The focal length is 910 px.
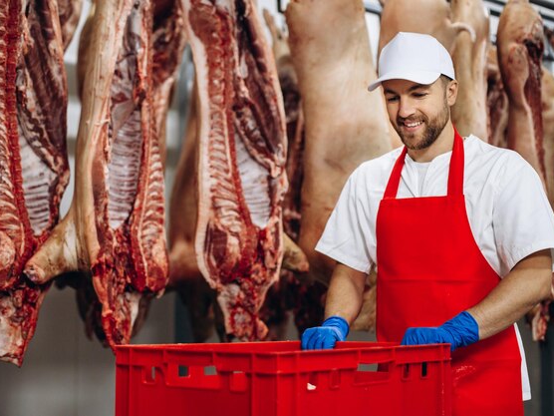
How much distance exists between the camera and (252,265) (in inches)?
125

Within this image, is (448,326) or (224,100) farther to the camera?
(224,100)

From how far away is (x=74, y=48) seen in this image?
3.98 meters

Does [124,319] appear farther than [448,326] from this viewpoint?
Yes

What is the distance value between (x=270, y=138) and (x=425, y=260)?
1.20 meters

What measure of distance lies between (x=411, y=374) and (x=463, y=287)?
1.70ft

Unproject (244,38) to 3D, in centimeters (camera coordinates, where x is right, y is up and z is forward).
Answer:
(-12, 62, 334)

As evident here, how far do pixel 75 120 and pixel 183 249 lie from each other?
82cm

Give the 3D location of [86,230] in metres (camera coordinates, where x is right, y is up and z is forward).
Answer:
(-0.59, -0.07, 2.81)

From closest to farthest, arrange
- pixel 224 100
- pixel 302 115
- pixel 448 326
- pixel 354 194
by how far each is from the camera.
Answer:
pixel 448 326, pixel 354 194, pixel 224 100, pixel 302 115

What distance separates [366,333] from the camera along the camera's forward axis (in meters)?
5.04

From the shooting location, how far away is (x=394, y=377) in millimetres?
1734

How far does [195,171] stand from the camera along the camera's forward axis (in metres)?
3.21

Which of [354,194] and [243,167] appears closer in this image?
[354,194]

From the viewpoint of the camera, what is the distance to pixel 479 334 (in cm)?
210

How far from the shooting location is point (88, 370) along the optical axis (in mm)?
3795

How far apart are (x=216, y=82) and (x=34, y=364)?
136 centimetres

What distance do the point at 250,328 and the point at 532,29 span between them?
6.77 feet

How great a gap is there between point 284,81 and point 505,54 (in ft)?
3.38

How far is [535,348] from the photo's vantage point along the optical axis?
588 centimetres

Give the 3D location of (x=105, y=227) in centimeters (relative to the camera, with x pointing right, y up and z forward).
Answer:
(-54, -6, 287)

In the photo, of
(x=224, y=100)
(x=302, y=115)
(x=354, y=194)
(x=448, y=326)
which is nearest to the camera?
(x=448, y=326)

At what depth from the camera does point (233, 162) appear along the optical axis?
127 inches
